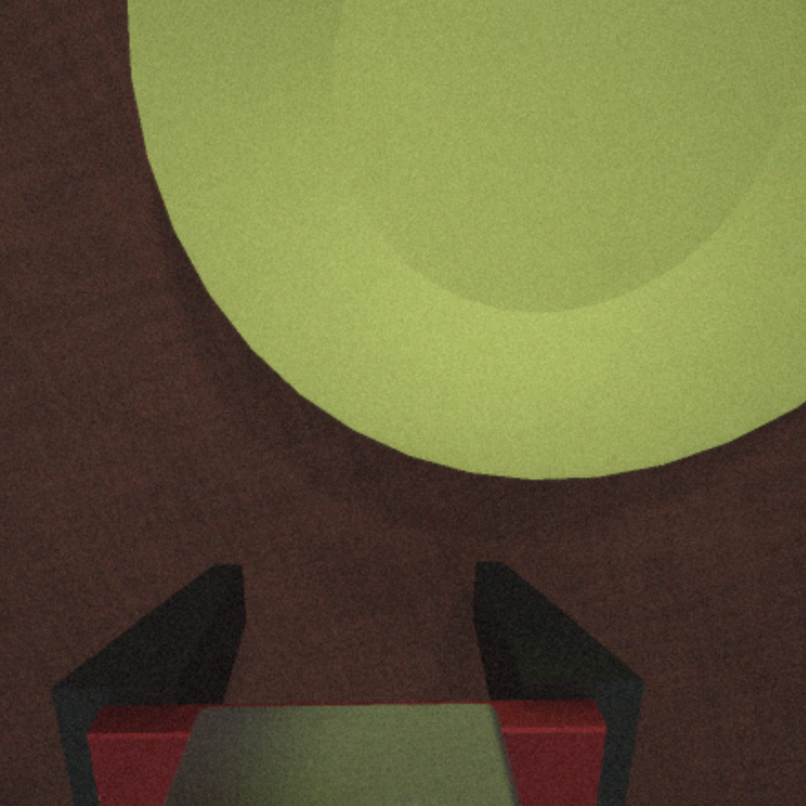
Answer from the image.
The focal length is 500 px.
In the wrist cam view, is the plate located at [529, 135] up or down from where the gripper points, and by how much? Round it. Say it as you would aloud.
up by eleven centimetres

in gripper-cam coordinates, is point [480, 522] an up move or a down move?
up

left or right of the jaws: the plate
right

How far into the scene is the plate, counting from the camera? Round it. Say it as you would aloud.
ten centimetres

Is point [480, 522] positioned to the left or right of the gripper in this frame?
right

